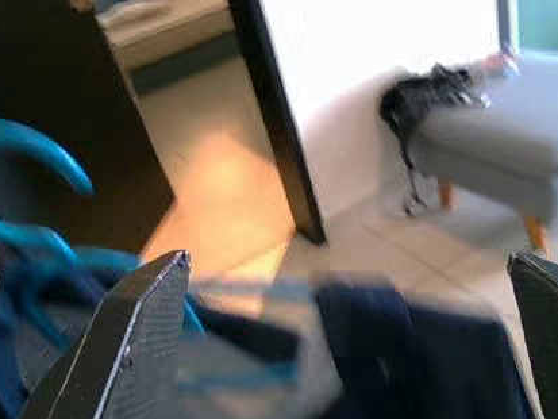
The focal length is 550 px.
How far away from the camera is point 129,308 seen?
89 mm

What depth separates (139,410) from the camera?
0.261 ft

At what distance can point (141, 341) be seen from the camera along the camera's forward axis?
0.280 feet

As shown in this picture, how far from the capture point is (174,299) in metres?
0.104

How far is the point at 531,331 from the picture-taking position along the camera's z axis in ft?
0.328

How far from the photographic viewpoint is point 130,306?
8.9cm

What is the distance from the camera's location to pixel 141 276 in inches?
3.94

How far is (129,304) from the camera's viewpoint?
8.9cm

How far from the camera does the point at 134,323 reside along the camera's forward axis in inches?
3.40
